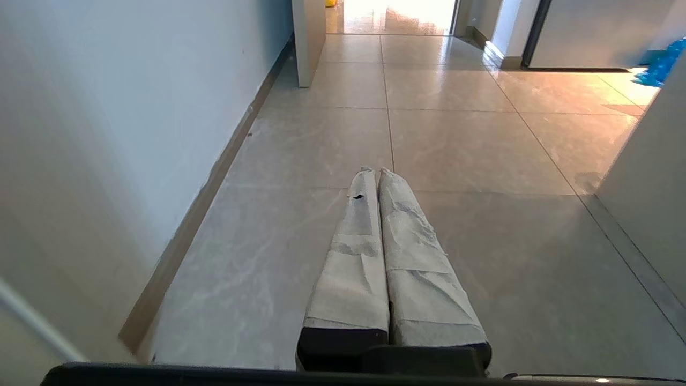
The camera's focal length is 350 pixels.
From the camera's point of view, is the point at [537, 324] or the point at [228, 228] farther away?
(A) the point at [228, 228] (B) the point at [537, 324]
A
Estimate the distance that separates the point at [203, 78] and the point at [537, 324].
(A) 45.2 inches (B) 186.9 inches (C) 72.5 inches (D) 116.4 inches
A
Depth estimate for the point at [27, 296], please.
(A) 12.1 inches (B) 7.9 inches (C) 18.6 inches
C
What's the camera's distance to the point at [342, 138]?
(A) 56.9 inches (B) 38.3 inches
A
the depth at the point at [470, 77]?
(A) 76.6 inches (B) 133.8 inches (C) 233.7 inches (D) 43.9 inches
A
